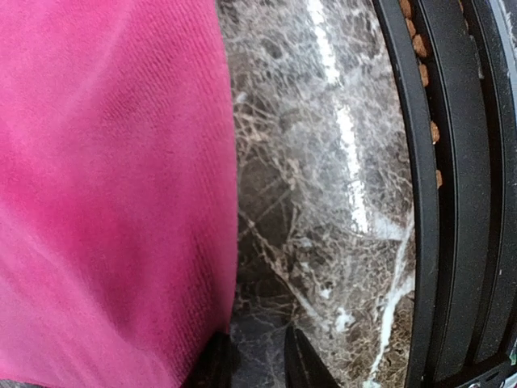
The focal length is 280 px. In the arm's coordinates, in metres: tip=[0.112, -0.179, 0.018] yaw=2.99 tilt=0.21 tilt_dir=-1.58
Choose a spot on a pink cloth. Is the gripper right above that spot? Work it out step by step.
Pink cloth: pixel (119, 193)
Where the gripper would land: (258, 327)
Offset right in the picture ~ -0.046 m
Offset up in the picture ~ 0.056 m
Picture right, in the arm's axes = (cos(yaw), sin(yaw)) = (cos(2.99), sin(2.99)) = (-0.989, 0.151)
Picture up, in the arm's axes = (-sin(yaw), cos(yaw)) = (-0.151, -0.989)
Move = offset right * picture right + offset up * picture up = -0.046 * (-0.989, 0.151) + 0.056 * (-0.151, -0.989) = (0.037, -0.062) m
New position = tip + move = (0.112, -0.179) + (0.037, -0.062) = (0.149, -0.241) m
Distance to move = sqrt(0.037**2 + (-0.062)**2) = 0.072 m
Lined up (within 0.02 m)? 0.072 >= 0.02, so no
